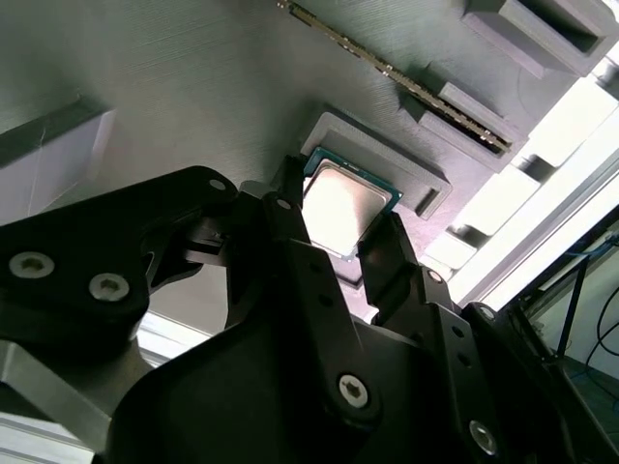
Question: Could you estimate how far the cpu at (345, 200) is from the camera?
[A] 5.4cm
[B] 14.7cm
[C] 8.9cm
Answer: B

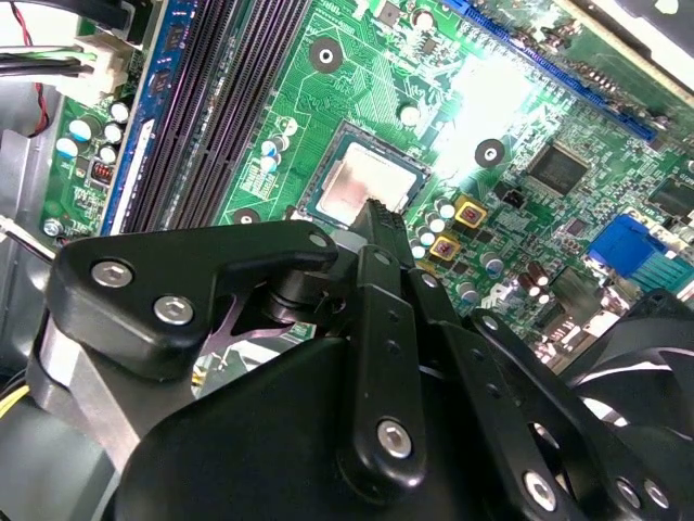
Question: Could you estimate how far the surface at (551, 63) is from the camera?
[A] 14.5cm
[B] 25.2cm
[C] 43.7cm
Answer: A

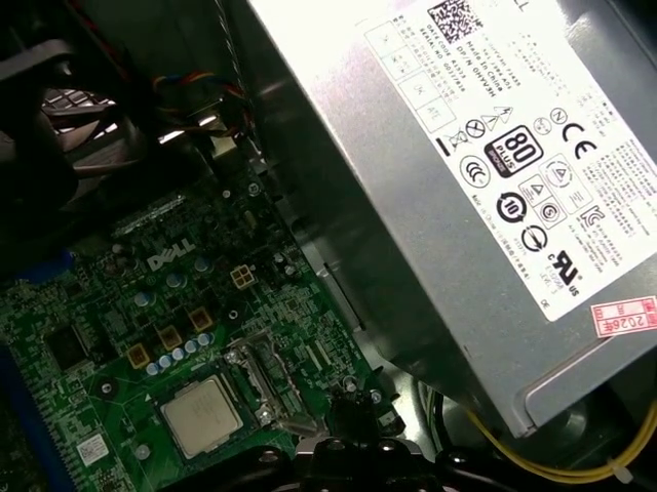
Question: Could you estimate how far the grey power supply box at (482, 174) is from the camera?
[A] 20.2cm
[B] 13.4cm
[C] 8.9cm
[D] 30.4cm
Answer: C

